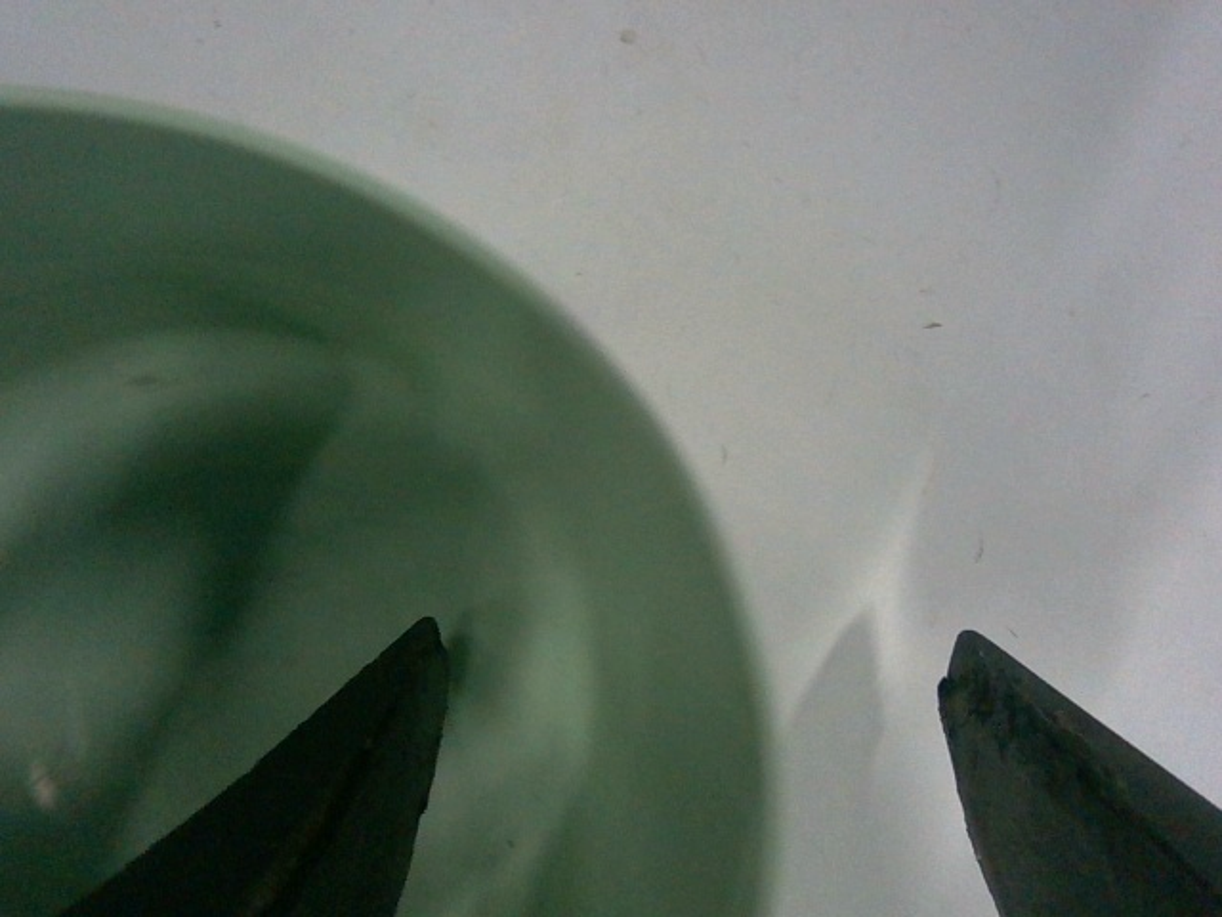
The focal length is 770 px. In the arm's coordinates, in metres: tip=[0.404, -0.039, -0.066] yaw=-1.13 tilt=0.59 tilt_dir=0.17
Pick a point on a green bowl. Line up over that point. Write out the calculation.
Green bowl: at (298, 428)
Where the gripper would land: (680, 638)
Error right in the image ~ -0.053 m
Error up in the image ~ 0.029 m
Image right, in the arm's axes = (cos(yaw), sin(yaw)) = (cos(-1.13), sin(-1.13)) = (0.427, -0.904)
Image up, in the arm's axes = (-sin(yaw), cos(yaw)) = (0.904, 0.427)
Move = error right * image right + error up * image up = -0.053 * (0.427, -0.904) + 0.029 * (0.904, 0.427) = (0.004, 0.060) m
Goal = tip + move = (0.404, -0.039) + (0.004, 0.060) = (0.408, 0.021) m
Length of the move = sqrt(0.004**2 + 0.060**2) = 0.060 m
Lined up before moving (within 0.02 m)? 0.060 >= 0.02, so no
